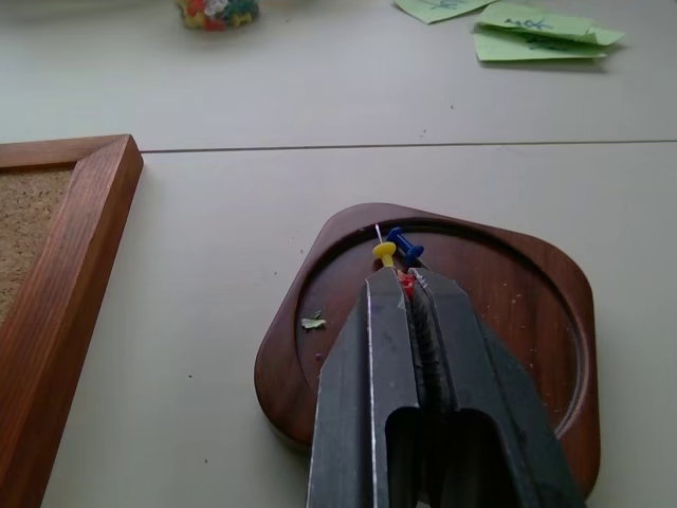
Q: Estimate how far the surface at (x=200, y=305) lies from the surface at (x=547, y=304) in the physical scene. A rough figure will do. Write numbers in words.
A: four inches
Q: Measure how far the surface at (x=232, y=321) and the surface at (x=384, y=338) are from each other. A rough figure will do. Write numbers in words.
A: three inches
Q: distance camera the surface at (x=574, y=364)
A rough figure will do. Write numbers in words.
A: four inches
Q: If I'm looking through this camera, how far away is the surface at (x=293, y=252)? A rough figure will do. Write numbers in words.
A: six inches
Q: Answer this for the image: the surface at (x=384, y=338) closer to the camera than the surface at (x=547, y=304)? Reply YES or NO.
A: YES
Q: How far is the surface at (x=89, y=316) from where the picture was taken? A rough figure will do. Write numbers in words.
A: five inches
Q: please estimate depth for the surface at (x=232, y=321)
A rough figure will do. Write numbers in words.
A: five inches
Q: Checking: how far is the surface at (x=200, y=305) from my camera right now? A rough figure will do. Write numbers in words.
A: five inches
